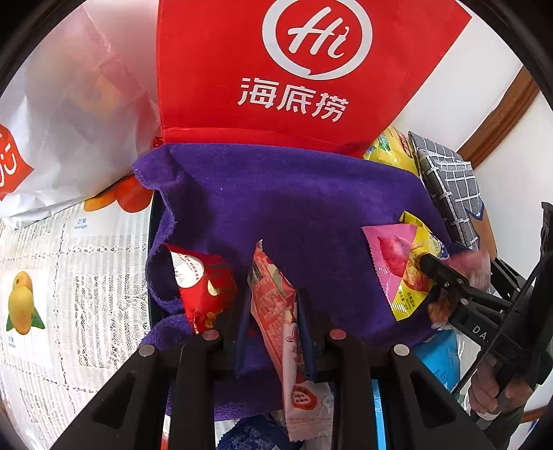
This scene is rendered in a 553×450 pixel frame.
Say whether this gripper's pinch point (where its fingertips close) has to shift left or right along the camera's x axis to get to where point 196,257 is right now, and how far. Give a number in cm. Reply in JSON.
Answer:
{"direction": "left", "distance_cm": 4.4}

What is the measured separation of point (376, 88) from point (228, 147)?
14.7 centimetres

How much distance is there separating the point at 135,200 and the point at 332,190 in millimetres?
205

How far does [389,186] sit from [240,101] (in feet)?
0.70

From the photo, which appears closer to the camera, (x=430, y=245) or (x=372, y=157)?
(x=430, y=245)

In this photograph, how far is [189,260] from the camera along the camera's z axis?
0.11 m

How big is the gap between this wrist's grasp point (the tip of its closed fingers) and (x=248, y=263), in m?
0.05

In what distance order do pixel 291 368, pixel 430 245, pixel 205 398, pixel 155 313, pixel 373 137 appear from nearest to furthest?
pixel 205 398, pixel 291 368, pixel 155 313, pixel 430 245, pixel 373 137

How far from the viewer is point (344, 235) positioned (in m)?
0.21

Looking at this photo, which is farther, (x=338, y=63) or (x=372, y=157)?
(x=372, y=157)

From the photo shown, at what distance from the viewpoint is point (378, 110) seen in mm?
160

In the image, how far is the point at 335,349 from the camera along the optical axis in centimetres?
6.8

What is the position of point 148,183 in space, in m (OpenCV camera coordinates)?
(-0.090, -0.042, 0.131)

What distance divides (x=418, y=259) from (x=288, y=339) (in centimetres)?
15.2

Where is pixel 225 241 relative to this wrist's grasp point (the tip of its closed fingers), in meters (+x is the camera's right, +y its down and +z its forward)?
(-0.039, -0.034, 0.041)

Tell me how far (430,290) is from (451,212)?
0.15m

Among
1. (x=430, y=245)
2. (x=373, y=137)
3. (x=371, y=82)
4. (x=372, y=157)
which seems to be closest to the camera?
(x=371, y=82)

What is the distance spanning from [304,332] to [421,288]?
0.15 metres

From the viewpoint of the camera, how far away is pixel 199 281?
0.371ft

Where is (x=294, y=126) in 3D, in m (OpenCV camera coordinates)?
(0.020, -0.105, 0.175)

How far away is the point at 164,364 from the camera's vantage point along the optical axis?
2.41 inches

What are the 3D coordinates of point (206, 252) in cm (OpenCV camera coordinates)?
(-5.3, 0.9, 16.2)

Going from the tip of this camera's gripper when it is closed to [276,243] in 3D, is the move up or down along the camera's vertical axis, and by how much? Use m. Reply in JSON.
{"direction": "up", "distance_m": 0.033}

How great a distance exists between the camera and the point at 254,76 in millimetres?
125

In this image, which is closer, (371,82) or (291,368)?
(291,368)

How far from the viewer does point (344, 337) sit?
0.232 feet

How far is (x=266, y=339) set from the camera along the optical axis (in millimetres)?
108
